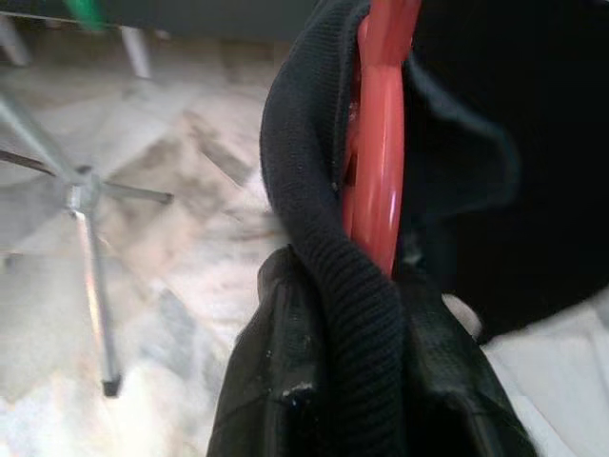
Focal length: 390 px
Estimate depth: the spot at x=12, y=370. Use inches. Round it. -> 28
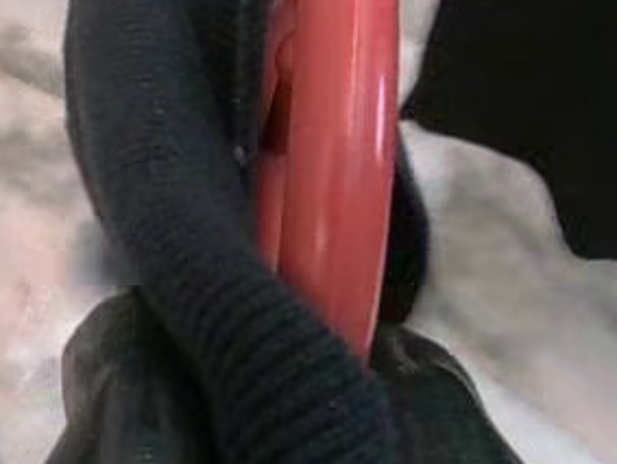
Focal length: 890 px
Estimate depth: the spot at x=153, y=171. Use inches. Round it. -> 3
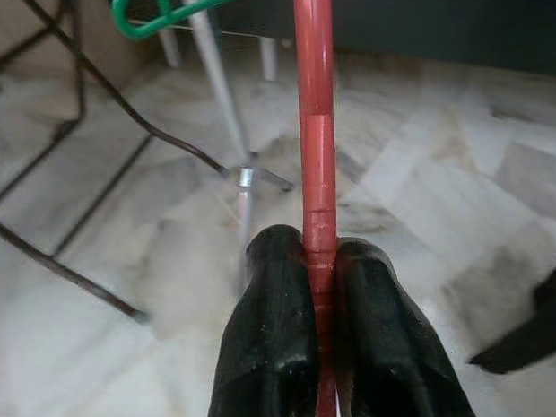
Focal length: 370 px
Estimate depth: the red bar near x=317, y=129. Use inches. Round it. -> 3
